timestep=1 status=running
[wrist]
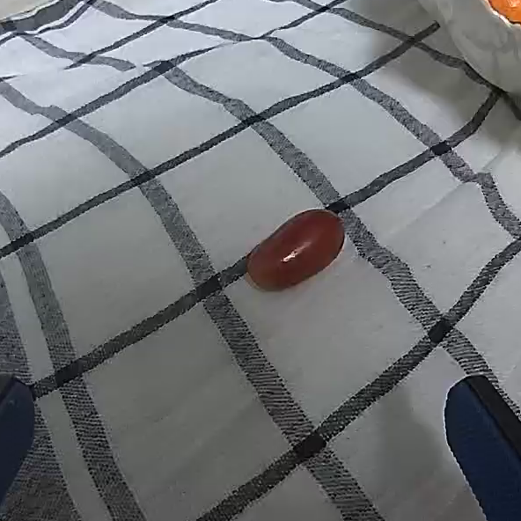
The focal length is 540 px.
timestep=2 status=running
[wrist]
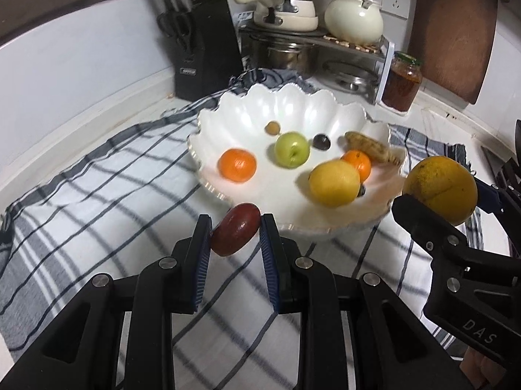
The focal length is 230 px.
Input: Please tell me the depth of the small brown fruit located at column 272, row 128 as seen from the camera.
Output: 358 millimetres
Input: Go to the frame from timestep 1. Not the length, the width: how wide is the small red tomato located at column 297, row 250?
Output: 19 millimetres
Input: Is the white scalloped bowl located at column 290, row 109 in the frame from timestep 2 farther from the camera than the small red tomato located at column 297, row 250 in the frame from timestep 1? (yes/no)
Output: yes
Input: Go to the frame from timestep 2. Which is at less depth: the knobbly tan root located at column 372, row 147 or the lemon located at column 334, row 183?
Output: the lemon
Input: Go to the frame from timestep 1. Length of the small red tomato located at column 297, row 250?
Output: 35 millimetres
